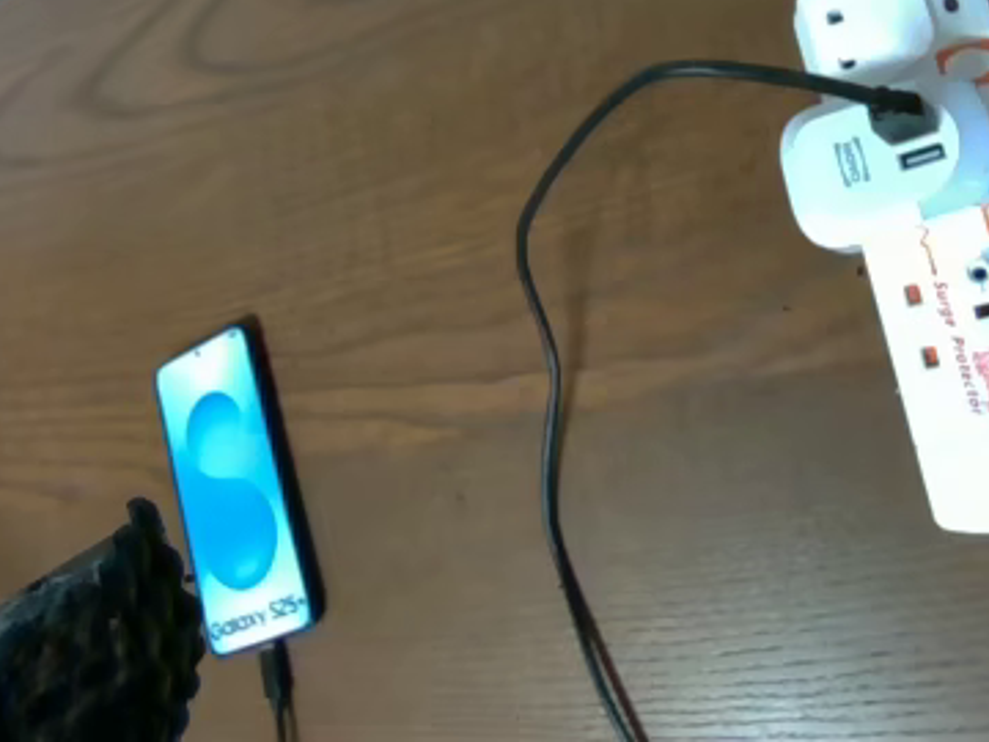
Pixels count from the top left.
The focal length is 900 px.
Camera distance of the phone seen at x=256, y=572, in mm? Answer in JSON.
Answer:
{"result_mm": 445}
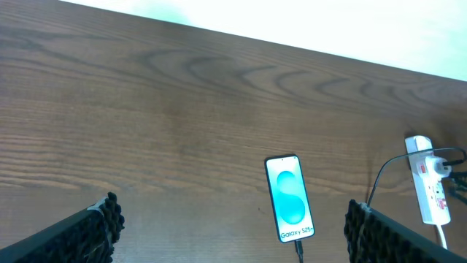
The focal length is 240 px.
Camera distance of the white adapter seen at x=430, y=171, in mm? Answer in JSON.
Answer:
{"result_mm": 524}
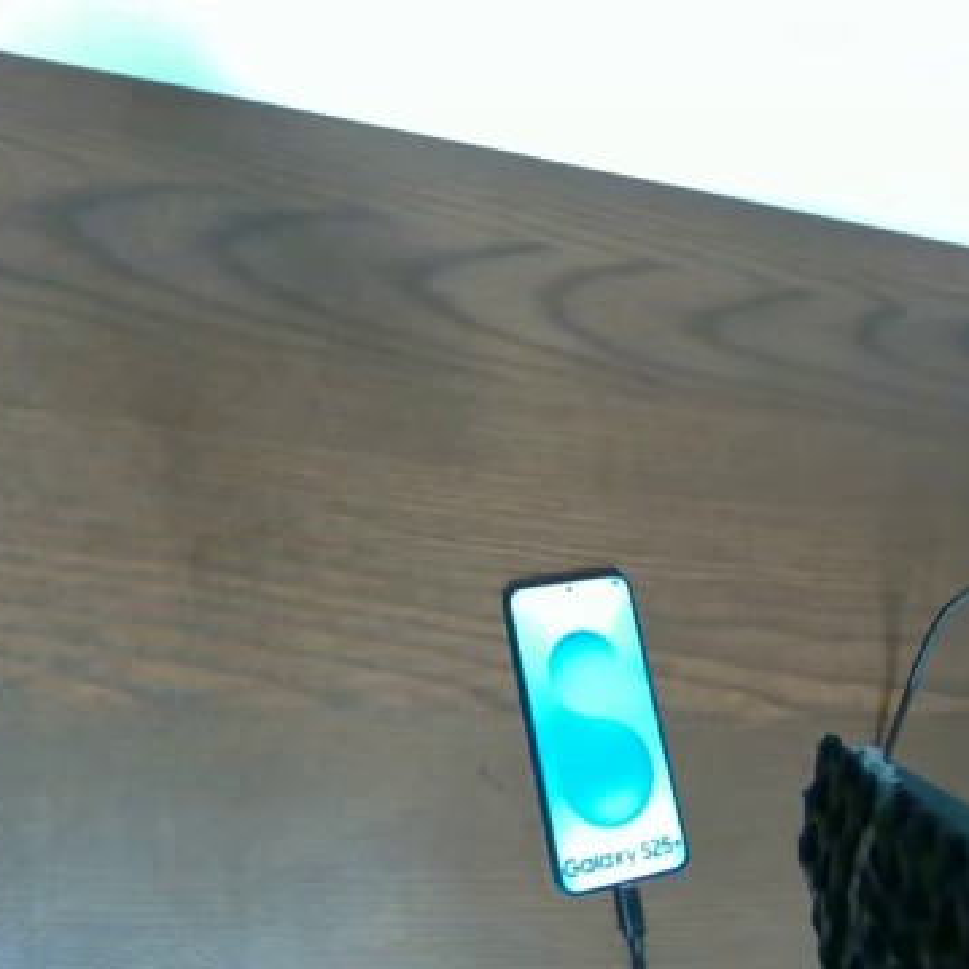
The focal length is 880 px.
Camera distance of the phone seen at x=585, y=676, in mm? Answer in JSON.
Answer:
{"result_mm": 471}
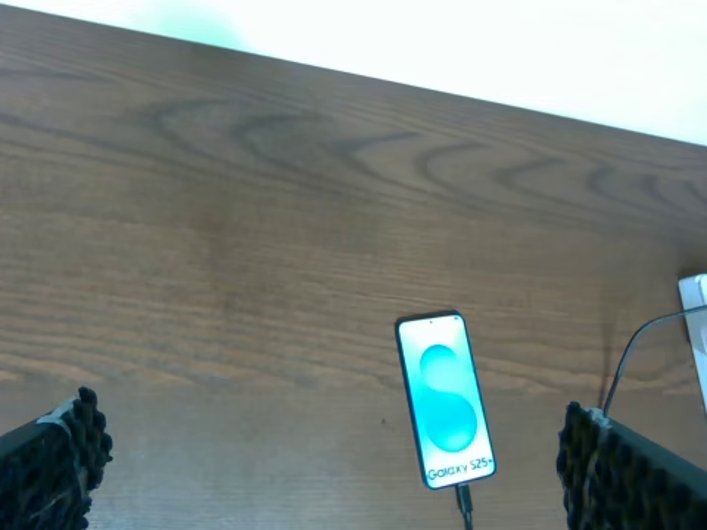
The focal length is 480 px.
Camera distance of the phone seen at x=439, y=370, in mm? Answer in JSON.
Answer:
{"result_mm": 470}
